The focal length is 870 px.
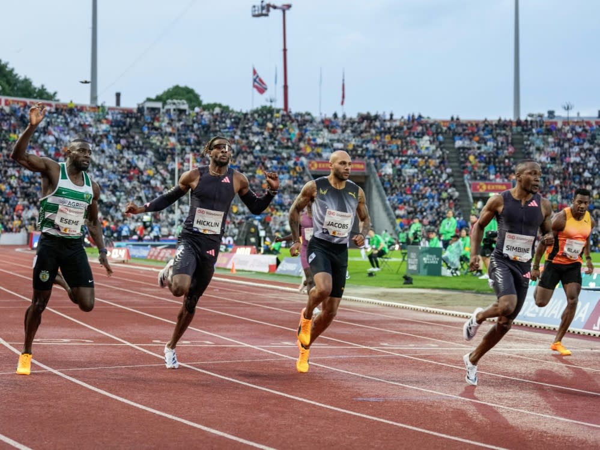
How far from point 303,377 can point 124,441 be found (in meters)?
3.11

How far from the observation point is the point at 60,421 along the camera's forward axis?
618 centimetres

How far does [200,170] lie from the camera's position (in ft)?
28.9

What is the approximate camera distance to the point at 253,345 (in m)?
11.1

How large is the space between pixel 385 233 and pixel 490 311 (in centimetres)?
3006

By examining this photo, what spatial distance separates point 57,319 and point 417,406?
26.5ft

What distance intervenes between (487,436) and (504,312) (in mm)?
2299

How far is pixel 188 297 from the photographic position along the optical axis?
8.69 m

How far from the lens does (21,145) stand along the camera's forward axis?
24.3 feet

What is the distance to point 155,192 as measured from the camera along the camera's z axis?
5103cm

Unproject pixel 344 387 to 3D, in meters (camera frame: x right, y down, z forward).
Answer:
(0.41, 1.49, 7.93)

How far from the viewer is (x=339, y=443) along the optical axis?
18.7ft

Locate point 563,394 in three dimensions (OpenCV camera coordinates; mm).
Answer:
(2408, 1553, 7926)

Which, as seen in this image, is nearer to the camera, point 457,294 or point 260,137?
point 457,294

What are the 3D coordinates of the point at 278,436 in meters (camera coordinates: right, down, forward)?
(-0.15, 1.43, 5.87)

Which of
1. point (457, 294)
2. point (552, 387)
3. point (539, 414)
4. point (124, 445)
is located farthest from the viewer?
point (457, 294)

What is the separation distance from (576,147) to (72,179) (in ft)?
180

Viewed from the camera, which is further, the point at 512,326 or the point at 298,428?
the point at 512,326

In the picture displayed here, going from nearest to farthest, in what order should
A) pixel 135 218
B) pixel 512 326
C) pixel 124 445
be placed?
pixel 124 445
pixel 512 326
pixel 135 218

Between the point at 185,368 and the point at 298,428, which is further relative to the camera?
the point at 185,368

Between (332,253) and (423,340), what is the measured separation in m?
3.75

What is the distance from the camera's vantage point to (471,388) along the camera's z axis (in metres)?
8.06

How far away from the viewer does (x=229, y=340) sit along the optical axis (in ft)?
37.9
